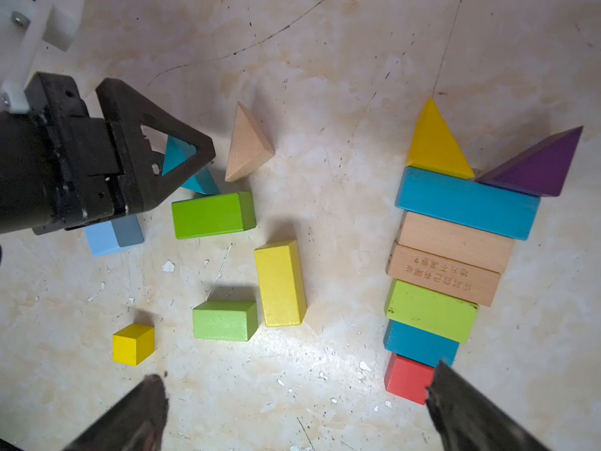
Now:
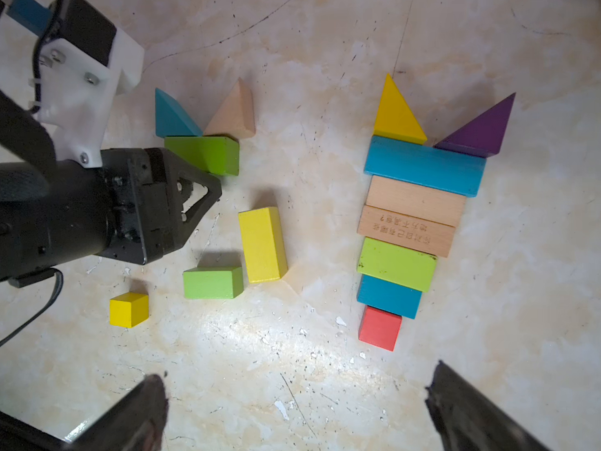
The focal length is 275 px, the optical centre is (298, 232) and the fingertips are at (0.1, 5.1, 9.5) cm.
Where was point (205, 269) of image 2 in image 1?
[216, 306]
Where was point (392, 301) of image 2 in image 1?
[424, 351]
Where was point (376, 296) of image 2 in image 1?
[406, 344]
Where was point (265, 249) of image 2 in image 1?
[284, 288]
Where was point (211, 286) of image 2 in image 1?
[223, 326]
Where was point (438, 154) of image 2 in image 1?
[485, 191]
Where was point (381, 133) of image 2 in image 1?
[419, 165]
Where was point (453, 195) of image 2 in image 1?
[500, 237]
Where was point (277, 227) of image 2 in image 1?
[297, 266]
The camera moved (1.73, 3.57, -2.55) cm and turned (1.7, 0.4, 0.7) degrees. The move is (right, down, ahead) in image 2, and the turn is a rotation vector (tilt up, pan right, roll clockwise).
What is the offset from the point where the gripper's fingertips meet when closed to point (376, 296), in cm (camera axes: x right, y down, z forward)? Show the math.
Same point in image 1: (406, 344)
Lens distortion: small
With the camera's turn undone = (406, 344) rotated by (-1.7, -0.4, -0.7) degrees = (407, 352)
Parallax in y = 352 - 296 = 56 px
Pixels from centre = 352 - 232 = 120 px
Depth = (focal length * move down - pixels from centre * move ahead) / parallax = (275 * 3.57 - 120 * (-2.55)) / 56 = (981.75 - (-306)) / 56 = 1287.75 / 56 = 23.0 cm
Right of the camera ≈ 6.5 cm
Down from the camera ≈ 5.0 cm
From the fingertips = (right, down, depth) - fingertips = (6.5, 5.0, 23.0) - (0.1, 5.1, 9.5) = (6.4, -0.1, 13.5) cm
Between the fingers? no
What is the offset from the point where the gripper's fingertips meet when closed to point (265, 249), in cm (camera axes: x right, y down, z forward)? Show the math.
Same point in image 1: (284, 288)
Lens distortion: small
With the camera's turn undone = (284, 288) rotated by (-1.7, -0.4, -0.7) degrees = (283, 297)
Parallax in y = 297 - 249 = 48 px
Pixels from centre = 297 - 232 = 65 px
Depth = (focal length * move down - pixels from centre * move ahead) / parallax = (275 * 3.57 - 65 * (-2.55)) / 48 = (981.75 - (-165.75)) / 48 = 1147.5 / 48 = 23.9 cm
Right of the camera = (x - centre x) * depth / focal length = (265 - 298) * 23.9 / 275 = -2.9 cm
Down from the camera = (y - centre y) * depth / focal length = (249 - 232) * 23.9 / 275 = 1.5 cm
From the fingertips = (right, down, depth) - fingertips = (-2.9, 1.5, 23.9) - (0.1, 5.1, 9.5) = (-3.0, -3.6, 14.4) cm
Between the fingers? no
